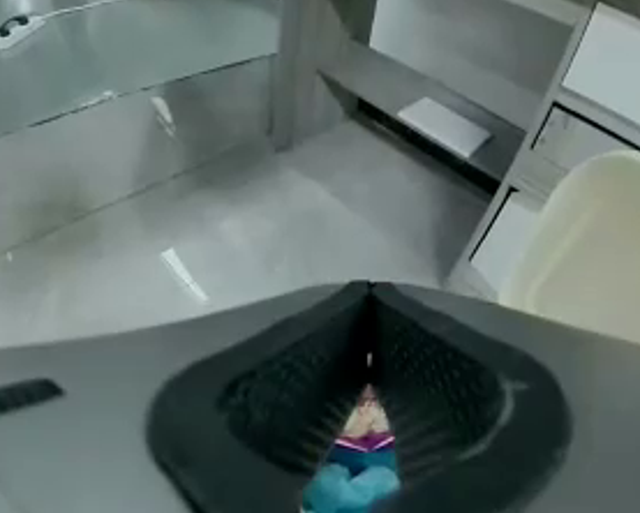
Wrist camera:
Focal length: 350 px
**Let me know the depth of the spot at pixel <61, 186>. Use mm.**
762

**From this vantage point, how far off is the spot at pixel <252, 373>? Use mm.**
71

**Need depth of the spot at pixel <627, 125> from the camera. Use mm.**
330

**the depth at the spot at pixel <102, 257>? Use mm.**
816

